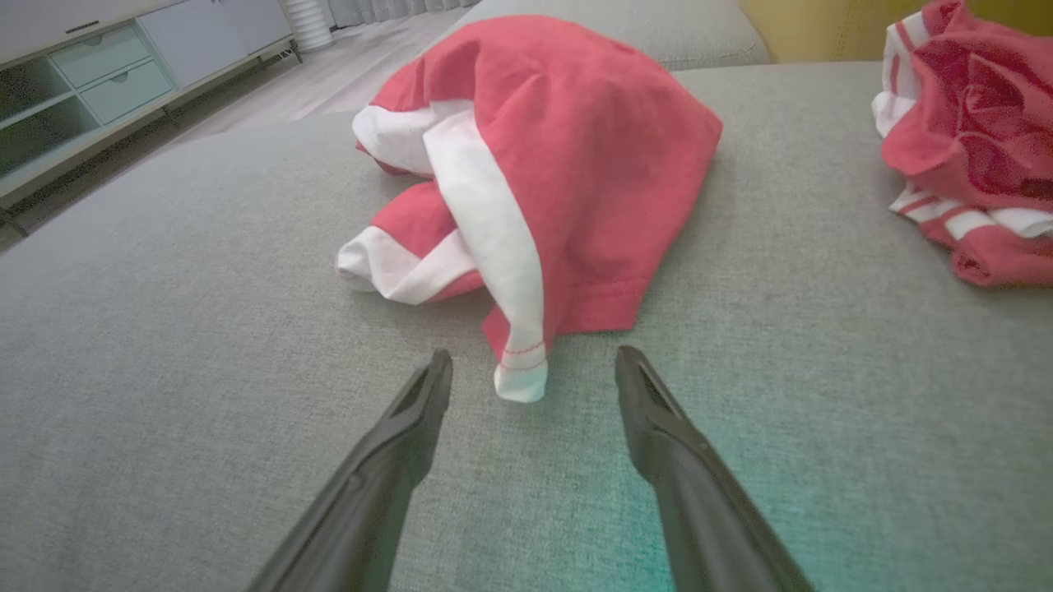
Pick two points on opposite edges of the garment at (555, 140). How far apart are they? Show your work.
Physical size ~ 12.6 cm
Opposite edges: (434, 299), (627, 46)
Apparent size = sqrt((627 - 434)**2 + (299 - 46)**2) = 318 px
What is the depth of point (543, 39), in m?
0.14
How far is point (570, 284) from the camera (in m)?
0.15
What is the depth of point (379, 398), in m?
0.16
